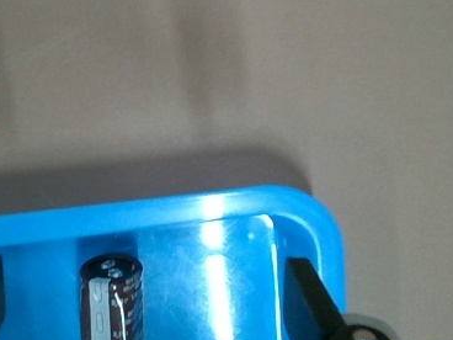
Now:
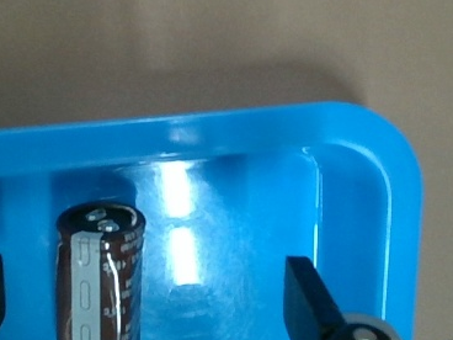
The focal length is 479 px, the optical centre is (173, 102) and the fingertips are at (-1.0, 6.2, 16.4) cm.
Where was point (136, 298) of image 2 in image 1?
[137, 325]
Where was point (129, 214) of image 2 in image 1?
[131, 264]
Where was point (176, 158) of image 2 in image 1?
[162, 226]
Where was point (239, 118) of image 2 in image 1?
[206, 198]
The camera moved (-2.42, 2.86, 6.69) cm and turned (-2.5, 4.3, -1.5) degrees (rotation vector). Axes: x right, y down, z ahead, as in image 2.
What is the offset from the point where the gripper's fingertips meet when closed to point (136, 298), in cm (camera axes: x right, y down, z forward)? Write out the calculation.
Same point in image 1: (137, 325)
Lens distortion: small
Corrected for the turn = (137, 325) rotated by (2.5, -4.3, 1.5) degrees = (96, 300)
Disparity in x = 96 - 136 = -40 px
Pixels from centre = 96 - 173 = -77 px
Depth = (focal length × move right - pixels from centre × move ahead) / disparity = (479 × (-2.42) - (-77) × 6.69) / (-40) = (-1159.18 - (-515.13)) / (-40) = -644.05 / (-40) = 16.1 cm
Right of the camera = (x - centre x) × depth / focal length = (136 - 173) × 16.1 / 479 = -1.2 cm
Down from the camera = (y - centre y) × depth / focal length = (298 - 102) × 16.1 / 479 = 6.6 cm
Offset = (right, down, depth) - fingertips = (-1.2, 6.6, 16.1) - (-1.0, 6.2, 16.4) = (-0.2, 0.4, -0.3) cm
Would closing now pinch that exact spot? yes
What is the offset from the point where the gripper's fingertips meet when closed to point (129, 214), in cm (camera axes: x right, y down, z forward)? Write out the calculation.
Same point in image 1: (131, 264)
Lens distortion: small
Corrected for the turn = (131, 264) rotated by (2.5, -4.3, 1.5) degrees = (91, 241)
Disparity in x = 91 - 129 = -38 px
Pixels from centre = 91 - 173 = -82 px
Depth = (focal length × move right - pixels from centre × move ahead) / disparity = (479 × (-2.42) - (-82) × 6.69) / (-38) = (-1159.18 - (-548.58)) / (-38) = -610.6 / (-38) = 16.1 cm
Right of the camera = (x - centre x) × depth / focal length = (129 - 173) × 16.1 / 479 = -1.5 cm
Down from the camera = (y - centre y) × depth / focal length = (214 - 102) × 16.1 / 479 = 3.8 cm
Offset = (right, down, depth) - fingertips = (-1.5, 3.8, 16.1) - (-1.0, 6.2, 16.4) = (-0.5, -2.4, -0.3) cm
Would closing now pinch that exact spot? no
